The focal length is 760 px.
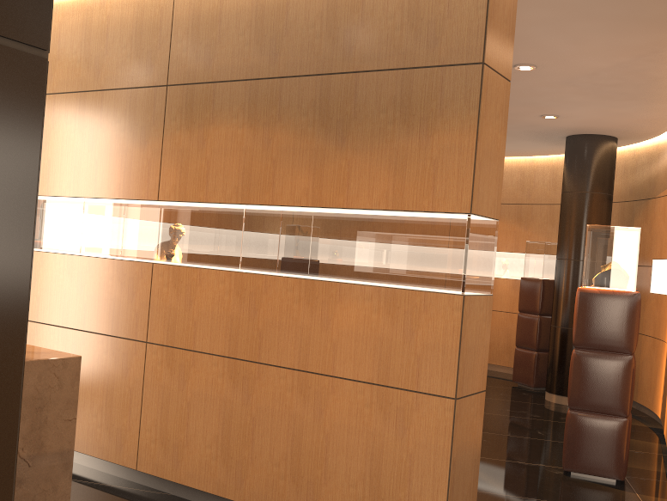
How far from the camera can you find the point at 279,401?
433 centimetres

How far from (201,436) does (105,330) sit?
3.50 feet

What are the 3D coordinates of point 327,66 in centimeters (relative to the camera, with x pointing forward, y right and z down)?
(426, -3, -103)

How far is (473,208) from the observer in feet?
12.4

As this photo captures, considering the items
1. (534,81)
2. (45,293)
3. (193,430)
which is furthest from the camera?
(534,81)

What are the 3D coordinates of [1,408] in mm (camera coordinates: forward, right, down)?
(904, -397, 189)

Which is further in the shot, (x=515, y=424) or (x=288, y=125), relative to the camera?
(x=515, y=424)

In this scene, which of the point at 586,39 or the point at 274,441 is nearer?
the point at 274,441

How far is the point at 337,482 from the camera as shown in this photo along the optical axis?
13.4ft

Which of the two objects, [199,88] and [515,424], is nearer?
[199,88]

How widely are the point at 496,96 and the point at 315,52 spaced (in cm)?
106

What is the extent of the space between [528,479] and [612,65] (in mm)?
3371

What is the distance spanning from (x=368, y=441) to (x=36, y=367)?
76.4 inches

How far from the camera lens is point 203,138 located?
473cm

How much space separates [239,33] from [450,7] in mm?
1371

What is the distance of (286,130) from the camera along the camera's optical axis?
4394 millimetres

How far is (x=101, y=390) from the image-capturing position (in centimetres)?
511

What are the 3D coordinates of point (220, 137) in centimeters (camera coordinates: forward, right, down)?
(466, -69, -69)

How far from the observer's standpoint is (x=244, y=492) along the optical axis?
4.43 meters

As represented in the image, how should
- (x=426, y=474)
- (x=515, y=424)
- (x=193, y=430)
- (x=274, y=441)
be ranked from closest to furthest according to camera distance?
1. (x=426, y=474)
2. (x=274, y=441)
3. (x=193, y=430)
4. (x=515, y=424)

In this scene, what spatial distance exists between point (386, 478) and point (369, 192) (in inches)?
59.1

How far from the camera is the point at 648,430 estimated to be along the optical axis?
322 inches

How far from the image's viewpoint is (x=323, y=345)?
419 cm
